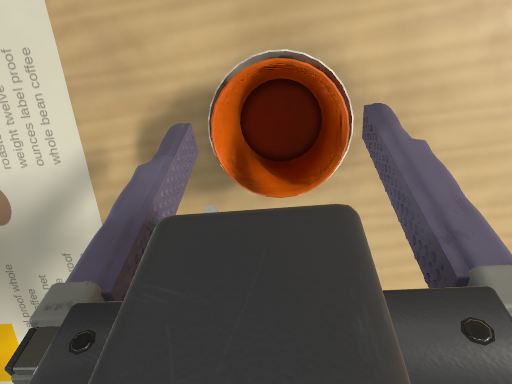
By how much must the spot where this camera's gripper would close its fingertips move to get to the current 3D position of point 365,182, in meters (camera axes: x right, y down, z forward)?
(0.079, 0.022, 0.113)

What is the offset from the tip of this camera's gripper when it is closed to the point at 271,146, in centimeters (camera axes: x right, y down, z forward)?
(0.2, -0.4, 9.2)

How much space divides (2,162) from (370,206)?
0.322m

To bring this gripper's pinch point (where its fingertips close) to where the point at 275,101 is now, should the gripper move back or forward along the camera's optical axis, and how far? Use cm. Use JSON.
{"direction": "forward", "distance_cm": 8.3}

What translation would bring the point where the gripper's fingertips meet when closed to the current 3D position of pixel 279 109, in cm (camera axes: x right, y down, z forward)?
(0.7, -3.0, 8.4)

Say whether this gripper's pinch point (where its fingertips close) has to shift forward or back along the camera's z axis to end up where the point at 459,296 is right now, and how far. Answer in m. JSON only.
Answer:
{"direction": "back", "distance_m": 0.106}

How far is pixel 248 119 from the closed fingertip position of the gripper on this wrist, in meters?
0.093

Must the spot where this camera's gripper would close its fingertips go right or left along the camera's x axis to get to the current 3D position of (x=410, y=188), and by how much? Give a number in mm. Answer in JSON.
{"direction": "right", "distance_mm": 36}

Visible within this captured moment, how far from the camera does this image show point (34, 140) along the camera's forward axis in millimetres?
293

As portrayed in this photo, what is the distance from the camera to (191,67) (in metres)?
0.265

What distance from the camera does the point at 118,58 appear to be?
26.8 centimetres

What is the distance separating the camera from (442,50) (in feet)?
0.809

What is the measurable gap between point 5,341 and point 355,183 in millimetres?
392

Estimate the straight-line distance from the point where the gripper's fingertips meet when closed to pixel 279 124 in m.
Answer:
0.090

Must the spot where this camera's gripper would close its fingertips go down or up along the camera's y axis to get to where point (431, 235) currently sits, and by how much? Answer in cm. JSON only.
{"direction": "down", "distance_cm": 4.1}

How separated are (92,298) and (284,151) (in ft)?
0.639

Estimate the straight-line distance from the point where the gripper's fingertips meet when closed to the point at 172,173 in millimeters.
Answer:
58

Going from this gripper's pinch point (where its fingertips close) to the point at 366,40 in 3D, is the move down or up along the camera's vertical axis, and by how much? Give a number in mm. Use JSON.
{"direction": "up", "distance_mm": 80}

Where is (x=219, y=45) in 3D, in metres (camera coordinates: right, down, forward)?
(-0.028, -0.111, 0.259)

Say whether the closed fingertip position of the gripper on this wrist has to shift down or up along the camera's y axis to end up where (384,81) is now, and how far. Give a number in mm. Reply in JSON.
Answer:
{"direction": "up", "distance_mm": 53}
